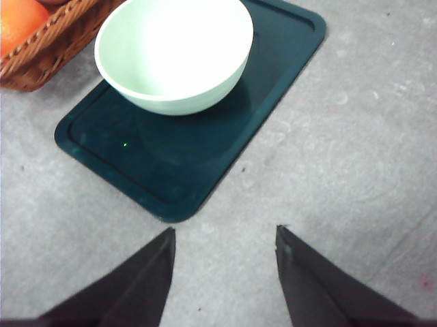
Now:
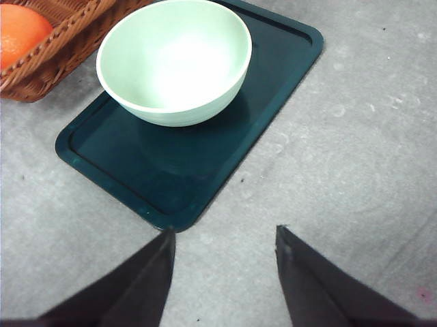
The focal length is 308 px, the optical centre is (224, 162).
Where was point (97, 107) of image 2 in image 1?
[96, 96]
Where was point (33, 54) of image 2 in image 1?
[30, 41]
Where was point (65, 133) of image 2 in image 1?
[64, 123]
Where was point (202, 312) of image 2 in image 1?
[203, 301]
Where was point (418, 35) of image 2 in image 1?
[424, 20]
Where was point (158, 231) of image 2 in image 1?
[159, 221]
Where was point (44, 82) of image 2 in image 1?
[42, 70]
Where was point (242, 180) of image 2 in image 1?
[243, 170]
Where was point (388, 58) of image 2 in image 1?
[393, 44]
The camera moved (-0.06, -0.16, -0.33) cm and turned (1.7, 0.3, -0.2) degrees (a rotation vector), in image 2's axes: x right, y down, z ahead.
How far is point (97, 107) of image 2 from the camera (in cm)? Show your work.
In image 1: (96, 96)
Lens distortion: small
With the camera's turn undone = (96, 96) rotated by (-1.7, -0.3, 0.2) degrees = (95, 105)
Disparity in x = 95 - 97 = -2 px, too small to triangulate
Estimated depth ≈ 31.6 cm
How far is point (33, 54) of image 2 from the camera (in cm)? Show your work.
In image 1: (30, 41)
Lens distortion: small
With the camera's turn undone = (30, 41) rotated by (-1.7, -0.3, 0.2) degrees = (30, 50)
Disparity in y = 50 - 54 = -4 px, too small to triangulate
Estimated depth ≈ 26.6 cm
